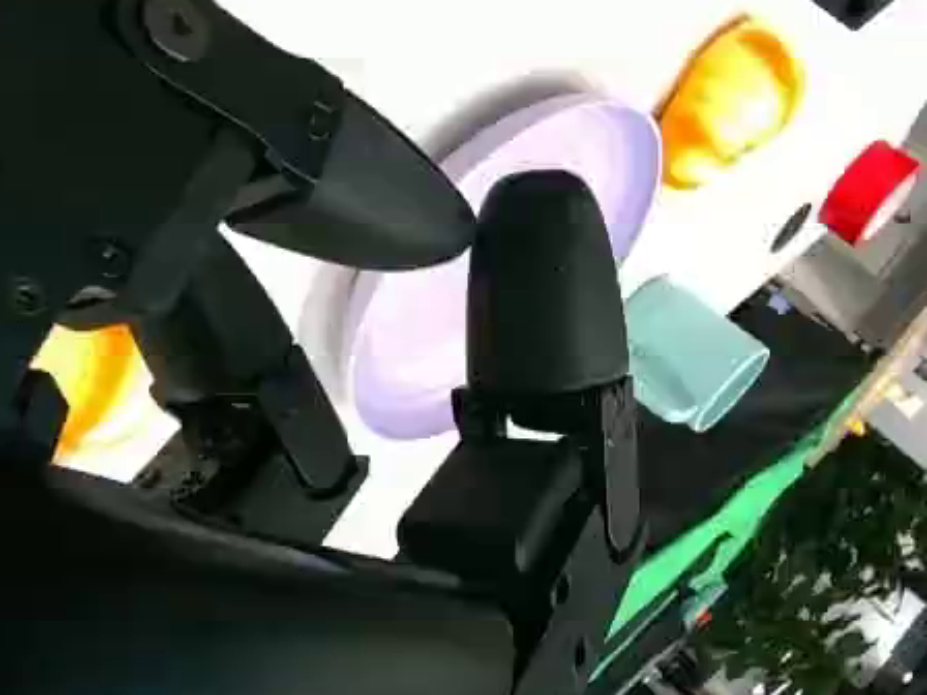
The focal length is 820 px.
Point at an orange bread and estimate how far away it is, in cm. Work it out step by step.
Location: (727, 96)
Edge pixels: (662, 159), (790, 47)
Size in pixels = sqrt((790 - 662)^2 + (159 - 47)^2) = 170 px
Real size: about 8.2 cm
Distance = focal length * real size / size in pixels = 820 * 8.2 / 170 = 39.6 cm
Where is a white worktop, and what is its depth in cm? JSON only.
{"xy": [489, 9], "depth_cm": 27.8}
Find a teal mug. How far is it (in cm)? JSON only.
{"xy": [694, 367], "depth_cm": 56.3}
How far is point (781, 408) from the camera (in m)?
1.158
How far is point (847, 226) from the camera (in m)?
0.794
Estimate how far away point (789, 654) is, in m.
4.031
